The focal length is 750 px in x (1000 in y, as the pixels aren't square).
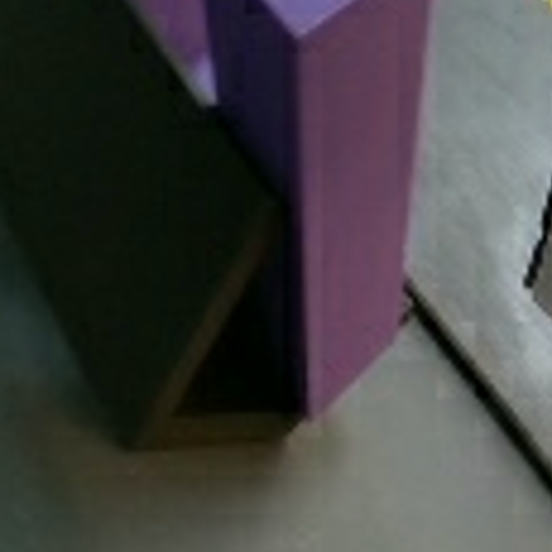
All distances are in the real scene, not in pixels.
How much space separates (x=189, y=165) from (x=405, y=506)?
11.1 cm

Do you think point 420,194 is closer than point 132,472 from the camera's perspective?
No

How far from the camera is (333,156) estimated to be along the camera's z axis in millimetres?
134

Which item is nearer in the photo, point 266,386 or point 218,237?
point 218,237

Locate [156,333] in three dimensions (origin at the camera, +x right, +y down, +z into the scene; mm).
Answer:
(-23, 8, 150)

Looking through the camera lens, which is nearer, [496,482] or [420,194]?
[496,482]

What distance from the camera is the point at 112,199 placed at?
159 millimetres

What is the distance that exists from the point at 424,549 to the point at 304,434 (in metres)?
0.042

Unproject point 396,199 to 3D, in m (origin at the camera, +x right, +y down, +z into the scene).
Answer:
(0.026, -0.012, 0.158)

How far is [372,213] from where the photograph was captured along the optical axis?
0.154 metres

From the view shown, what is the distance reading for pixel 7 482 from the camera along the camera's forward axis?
4.96 inches

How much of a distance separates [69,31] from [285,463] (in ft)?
0.301

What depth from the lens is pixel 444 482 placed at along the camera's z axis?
0.250 metres

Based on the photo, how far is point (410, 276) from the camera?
37.3cm

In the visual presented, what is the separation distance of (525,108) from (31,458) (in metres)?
0.361

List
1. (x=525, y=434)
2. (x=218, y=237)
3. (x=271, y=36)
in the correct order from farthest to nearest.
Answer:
(x=525, y=434) > (x=218, y=237) > (x=271, y=36)

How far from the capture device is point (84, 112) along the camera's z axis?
0.166m

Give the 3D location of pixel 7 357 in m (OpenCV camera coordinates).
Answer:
(-0.050, 0.011, 0.147)

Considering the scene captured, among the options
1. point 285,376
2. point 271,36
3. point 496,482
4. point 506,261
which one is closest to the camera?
point 271,36

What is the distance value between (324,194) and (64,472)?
59 mm

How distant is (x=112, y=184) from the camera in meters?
0.160

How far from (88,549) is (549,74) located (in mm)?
387

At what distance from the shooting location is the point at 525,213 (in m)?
0.390
